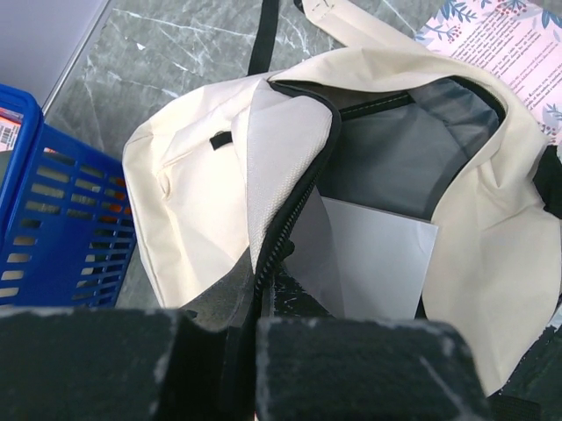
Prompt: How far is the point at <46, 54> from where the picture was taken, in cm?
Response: 53.3

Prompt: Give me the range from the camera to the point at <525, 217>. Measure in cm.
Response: 30.0

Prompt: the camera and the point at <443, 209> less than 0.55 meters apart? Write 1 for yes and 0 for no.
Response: 1

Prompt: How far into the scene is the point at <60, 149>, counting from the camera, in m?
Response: 0.309

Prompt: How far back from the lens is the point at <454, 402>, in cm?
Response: 2.9

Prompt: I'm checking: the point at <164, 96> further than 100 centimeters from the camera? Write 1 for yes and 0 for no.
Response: 0

